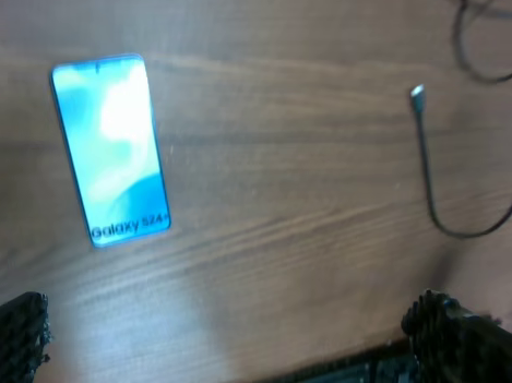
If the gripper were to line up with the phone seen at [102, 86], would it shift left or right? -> Pretty sure it's left.
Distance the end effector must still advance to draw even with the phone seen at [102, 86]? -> Around 23.1 cm forward.
